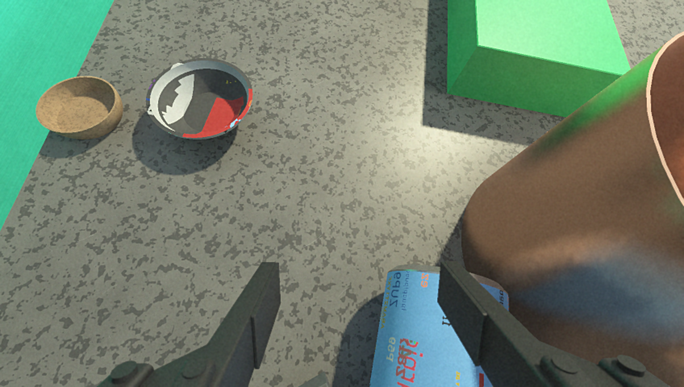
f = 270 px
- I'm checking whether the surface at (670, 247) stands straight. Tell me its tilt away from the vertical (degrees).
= 0
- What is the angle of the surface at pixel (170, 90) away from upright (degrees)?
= 40
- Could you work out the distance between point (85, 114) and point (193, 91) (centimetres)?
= 9
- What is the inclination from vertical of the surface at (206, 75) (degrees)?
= 41
